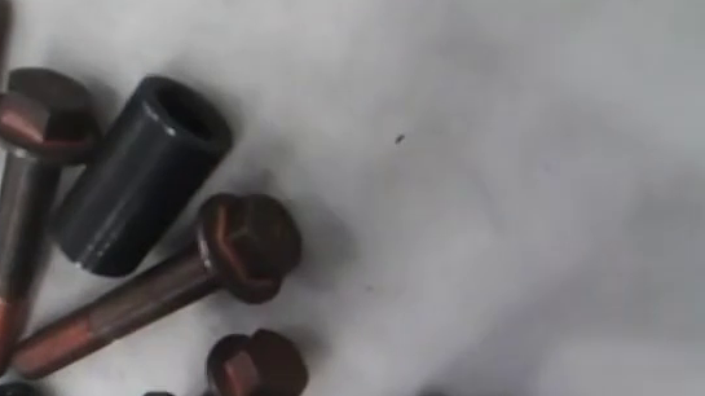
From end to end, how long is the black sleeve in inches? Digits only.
1.4

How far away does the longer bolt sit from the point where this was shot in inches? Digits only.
4.7

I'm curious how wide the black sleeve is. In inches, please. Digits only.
0.7

